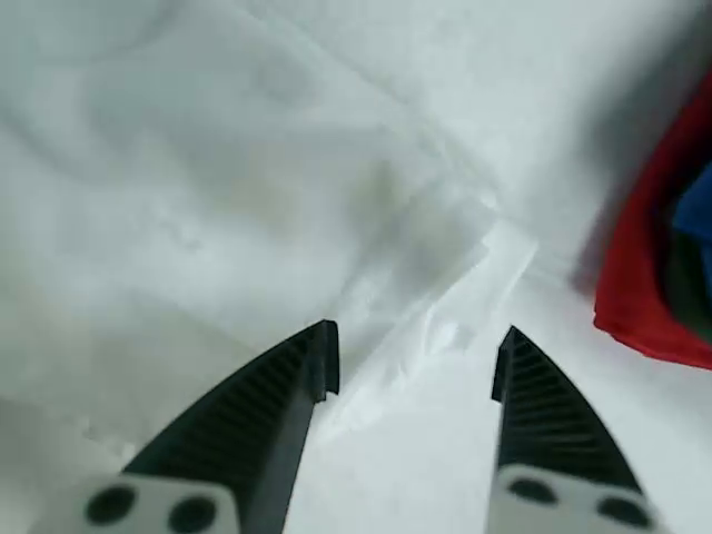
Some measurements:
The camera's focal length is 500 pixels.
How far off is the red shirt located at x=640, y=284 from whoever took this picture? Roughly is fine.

0.16 m

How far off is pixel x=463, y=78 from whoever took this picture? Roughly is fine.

0.16 m

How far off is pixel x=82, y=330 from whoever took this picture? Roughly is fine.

0.19 m

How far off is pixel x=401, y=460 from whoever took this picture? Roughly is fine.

0.21 m

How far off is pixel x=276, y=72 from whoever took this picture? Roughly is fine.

0.16 m

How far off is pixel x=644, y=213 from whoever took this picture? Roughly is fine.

0.16 m

